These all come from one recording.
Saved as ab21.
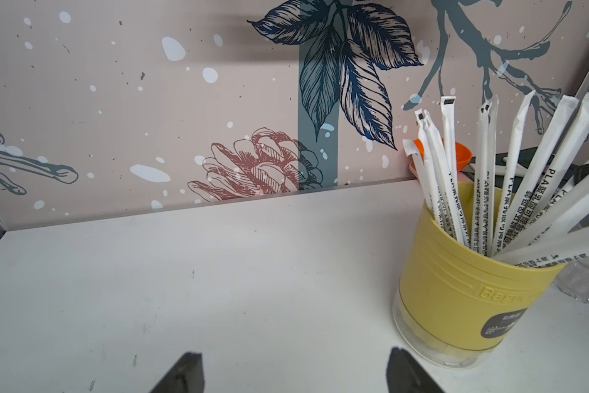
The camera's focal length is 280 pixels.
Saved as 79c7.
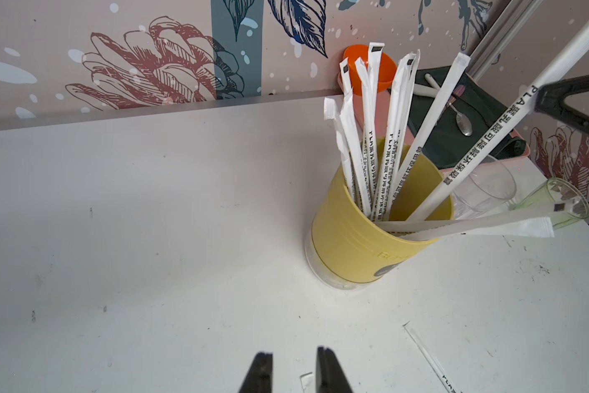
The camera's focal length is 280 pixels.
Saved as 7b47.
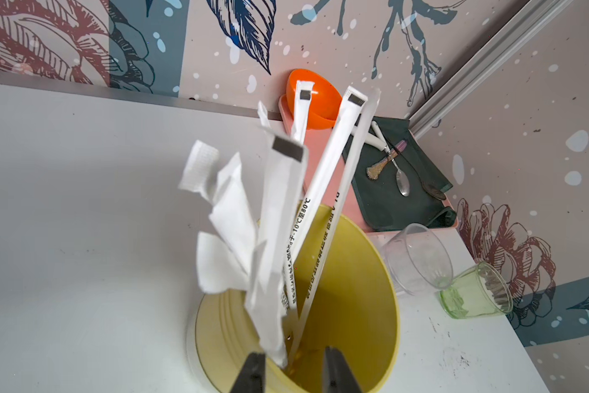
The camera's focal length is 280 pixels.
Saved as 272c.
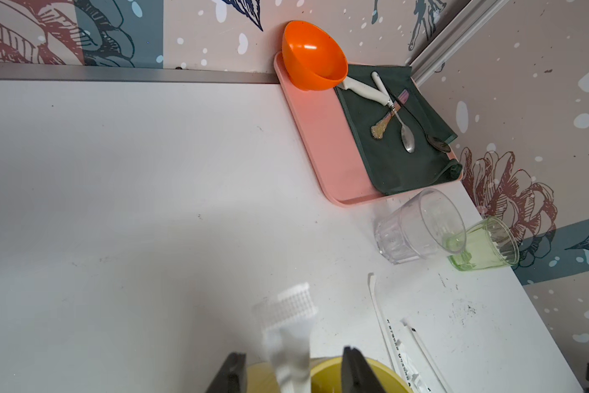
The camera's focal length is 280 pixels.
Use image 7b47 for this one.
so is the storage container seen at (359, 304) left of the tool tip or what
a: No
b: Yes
a
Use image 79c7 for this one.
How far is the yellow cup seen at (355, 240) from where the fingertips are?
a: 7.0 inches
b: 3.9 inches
a
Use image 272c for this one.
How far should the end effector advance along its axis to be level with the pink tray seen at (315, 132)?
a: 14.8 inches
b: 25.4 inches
a
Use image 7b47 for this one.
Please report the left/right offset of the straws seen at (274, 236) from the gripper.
left by 0.3 inches
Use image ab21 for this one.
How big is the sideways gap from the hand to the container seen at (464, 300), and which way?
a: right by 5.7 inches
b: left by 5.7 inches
a
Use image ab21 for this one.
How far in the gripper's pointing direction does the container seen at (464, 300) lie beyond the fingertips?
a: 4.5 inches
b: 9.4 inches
a
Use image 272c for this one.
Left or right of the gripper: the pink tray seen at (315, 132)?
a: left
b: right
b
